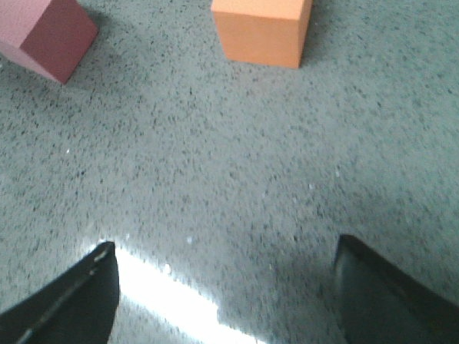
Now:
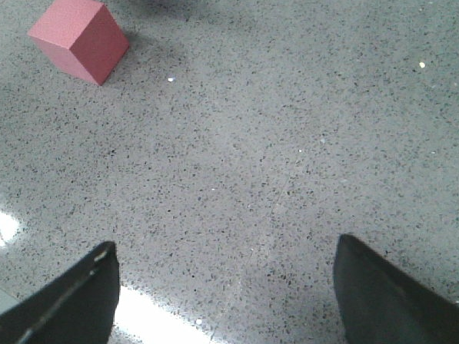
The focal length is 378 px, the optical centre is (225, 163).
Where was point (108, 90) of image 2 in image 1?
[74, 91]
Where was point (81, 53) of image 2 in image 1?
[35, 49]
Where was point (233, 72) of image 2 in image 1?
[229, 77]
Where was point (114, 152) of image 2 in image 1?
[84, 174]
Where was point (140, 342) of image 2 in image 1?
out of view
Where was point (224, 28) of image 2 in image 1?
hidden
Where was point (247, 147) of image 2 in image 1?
[247, 178]
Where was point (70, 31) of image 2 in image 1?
[20, 21]
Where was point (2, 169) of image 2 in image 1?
out of view
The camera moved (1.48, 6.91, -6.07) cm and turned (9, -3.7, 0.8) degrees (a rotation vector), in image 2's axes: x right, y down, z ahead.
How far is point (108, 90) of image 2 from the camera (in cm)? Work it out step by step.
Same point in image 1: (74, 91)
Lens distortion: small
Without the rotation = (74, 91) rotated by (-9, 3.7, -0.8) degrees = (103, 154)
Shift in y = 154 - 90 = 64 px
Pixels from centre = 154 - 163 = -9 px
Depth = (focal length * move down - pixels from centre * move ahead) / shift = (378 * 6.91 - (-9) * (-6.07)) / 64 = (2611.98 - 54.63) / 64 = 2557.35 / 64 = 40.0 cm
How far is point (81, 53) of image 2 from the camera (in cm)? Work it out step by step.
Same point in image 1: (35, 49)
Lens distortion: small
Without the rotation = (35, 49) rotated by (-9, 3.7, -0.8) degrees = (69, 116)
Shift in y = 116 - 53 = 63 px
Pixels from centre = 116 - 163 = -47 px
Depth = (focal length * move down - pixels from centre * move ahead) / shift = (378 * 6.91 - (-47) * (-6.07)) / 63 = (2611.98 - 285.29) / 63 = 2326.69 / 63 = 36.9 cm
